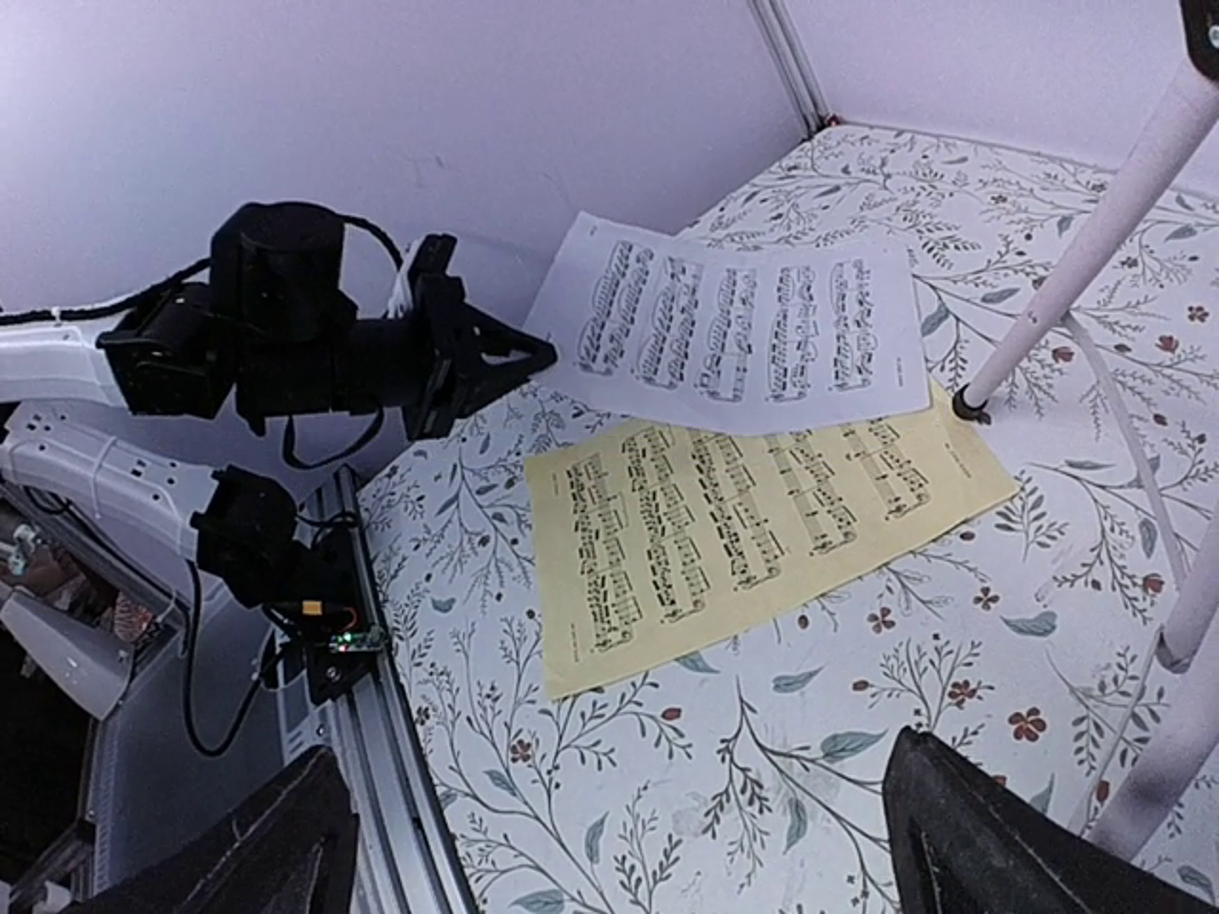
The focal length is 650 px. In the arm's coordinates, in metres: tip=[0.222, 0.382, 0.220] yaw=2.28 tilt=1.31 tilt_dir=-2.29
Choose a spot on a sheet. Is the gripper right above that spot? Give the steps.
Sheet: pixel (734, 357)
Where the gripper would land: (852, 895)
Offset right in the picture: about 0.002 m
Offset up in the picture: about 0.370 m
Picture right, in the arm's axes = (cos(yaw), sin(yaw)) = (cos(2.28), sin(2.28)) = (-0.651, 0.759)
Picture up, in the arm's axes = (-sin(yaw), cos(yaw)) = (-0.759, -0.651)
Move = offset right * picture right + offset up * picture up = 0.002 * (-0.651, 0.759) + 0.370 * (-0.759, -0.651) = (-0.282, -0.239) m
New position = tip + move = (0.222, 0.382) + (-0.282, -0.239) = (-0.060, 0.143) m
Distance to move = sqrt((-0.282)^2 + (-0.239)^2) = 0.370 m
Lined up (within 0.02 m)? 0.370 >= 0.02, so no
